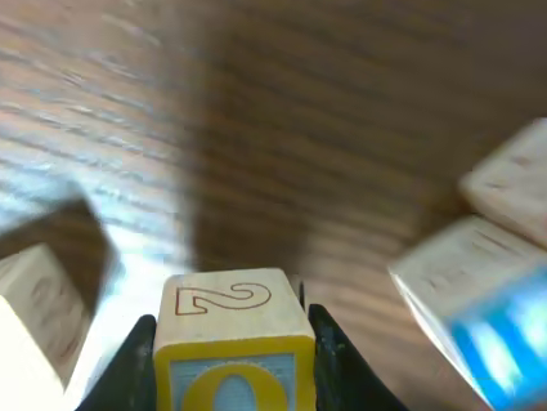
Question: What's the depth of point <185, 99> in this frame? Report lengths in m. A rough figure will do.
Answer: Depth: 0.11 metres.

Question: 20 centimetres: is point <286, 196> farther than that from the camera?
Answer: No.

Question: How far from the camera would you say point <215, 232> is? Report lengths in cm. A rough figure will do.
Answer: 12 centimetres.

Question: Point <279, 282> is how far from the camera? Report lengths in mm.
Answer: 97 millimetres or so.

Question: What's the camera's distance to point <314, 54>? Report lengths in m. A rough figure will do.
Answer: Looks like 0.11 metres.

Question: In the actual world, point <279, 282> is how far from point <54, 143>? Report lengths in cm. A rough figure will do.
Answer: Straight line: 7 centimetres.

